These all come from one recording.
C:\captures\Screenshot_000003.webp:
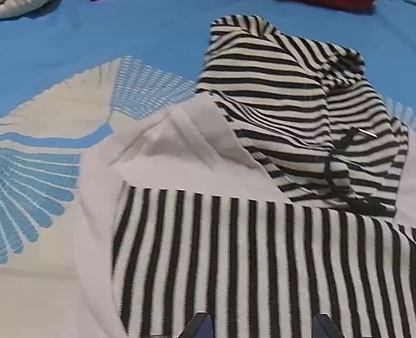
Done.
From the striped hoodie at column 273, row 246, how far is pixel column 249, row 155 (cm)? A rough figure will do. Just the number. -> 9
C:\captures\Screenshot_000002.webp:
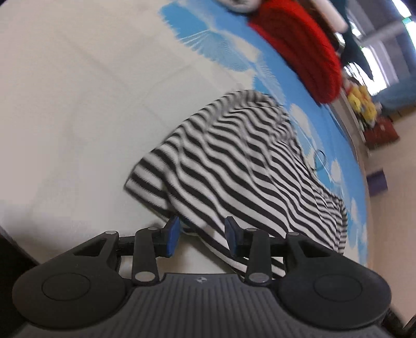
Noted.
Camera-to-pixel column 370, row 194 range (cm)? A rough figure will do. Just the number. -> 126
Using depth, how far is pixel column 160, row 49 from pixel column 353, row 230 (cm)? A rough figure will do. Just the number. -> 99
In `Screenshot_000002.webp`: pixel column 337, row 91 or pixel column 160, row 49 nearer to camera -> pixel column 160, row 49
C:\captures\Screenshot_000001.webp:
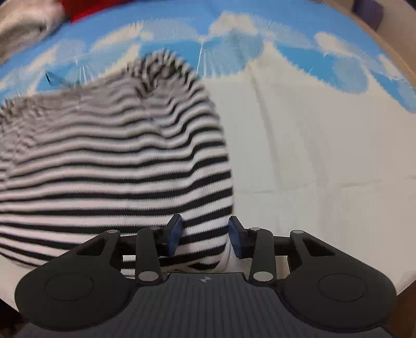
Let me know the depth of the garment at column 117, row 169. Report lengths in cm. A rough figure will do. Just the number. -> 19
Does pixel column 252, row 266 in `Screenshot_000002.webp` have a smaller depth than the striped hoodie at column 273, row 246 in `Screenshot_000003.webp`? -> yes
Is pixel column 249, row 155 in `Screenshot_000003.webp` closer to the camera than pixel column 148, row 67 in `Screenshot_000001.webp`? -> no
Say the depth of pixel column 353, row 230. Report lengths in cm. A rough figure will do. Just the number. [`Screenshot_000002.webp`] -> 67
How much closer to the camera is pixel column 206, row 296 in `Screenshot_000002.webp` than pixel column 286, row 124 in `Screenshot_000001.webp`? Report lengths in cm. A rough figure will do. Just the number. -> 19
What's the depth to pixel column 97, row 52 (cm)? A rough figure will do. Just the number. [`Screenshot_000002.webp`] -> 20
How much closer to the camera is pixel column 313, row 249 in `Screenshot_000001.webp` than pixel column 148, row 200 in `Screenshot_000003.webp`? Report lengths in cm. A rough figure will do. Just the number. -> 25
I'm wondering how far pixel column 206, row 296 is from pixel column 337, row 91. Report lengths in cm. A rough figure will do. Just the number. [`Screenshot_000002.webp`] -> 106
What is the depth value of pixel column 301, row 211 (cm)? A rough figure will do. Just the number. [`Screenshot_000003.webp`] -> 32
